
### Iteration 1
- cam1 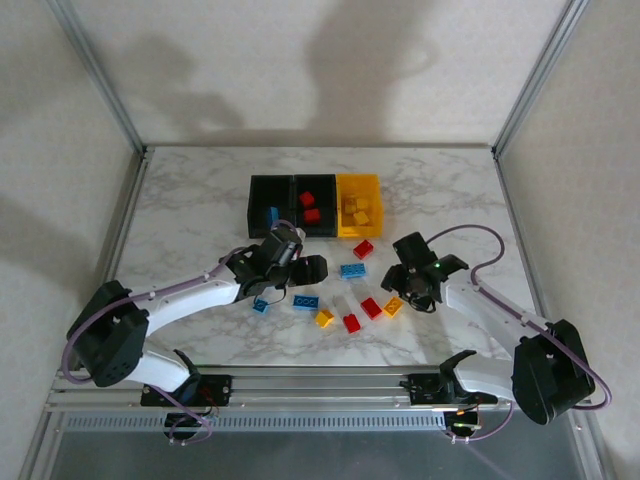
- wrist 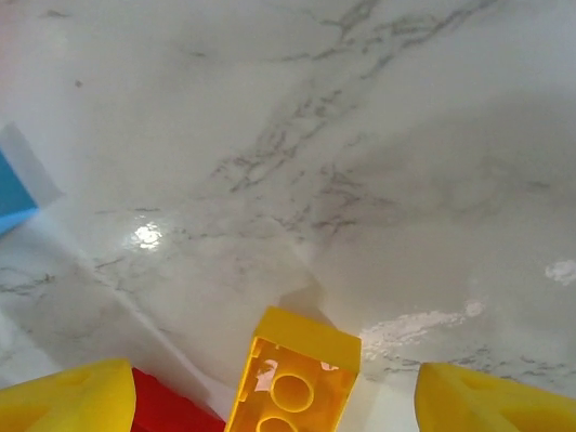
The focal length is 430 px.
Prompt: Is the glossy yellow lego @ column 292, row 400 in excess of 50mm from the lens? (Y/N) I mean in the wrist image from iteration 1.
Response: Y.


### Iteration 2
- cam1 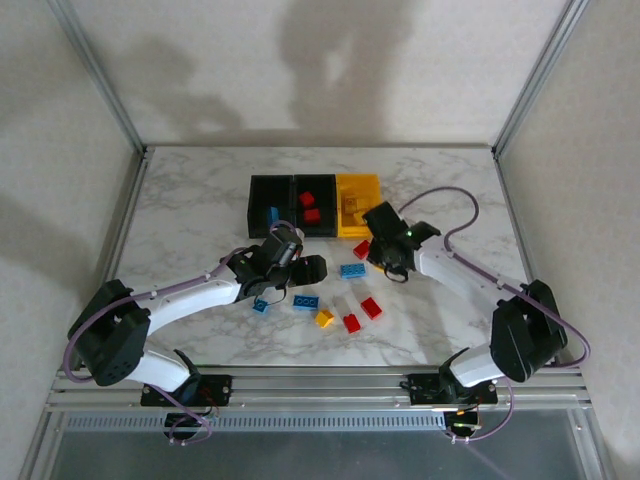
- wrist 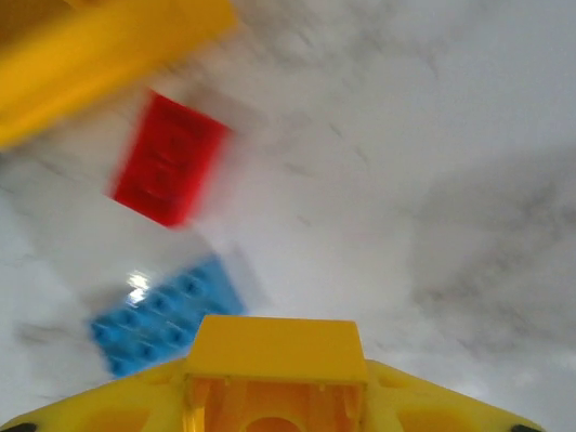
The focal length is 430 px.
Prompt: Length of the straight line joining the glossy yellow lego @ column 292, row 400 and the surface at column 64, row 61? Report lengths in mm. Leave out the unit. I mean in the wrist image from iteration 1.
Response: 132

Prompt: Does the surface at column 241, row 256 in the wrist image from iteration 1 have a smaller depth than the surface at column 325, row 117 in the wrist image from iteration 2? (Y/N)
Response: Y.

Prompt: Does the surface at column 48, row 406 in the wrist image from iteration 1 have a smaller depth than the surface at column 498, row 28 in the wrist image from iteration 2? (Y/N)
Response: Y.

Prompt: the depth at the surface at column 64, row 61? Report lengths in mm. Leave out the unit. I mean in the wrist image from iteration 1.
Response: 140

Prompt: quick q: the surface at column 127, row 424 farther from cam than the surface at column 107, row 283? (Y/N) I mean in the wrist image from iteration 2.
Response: N.

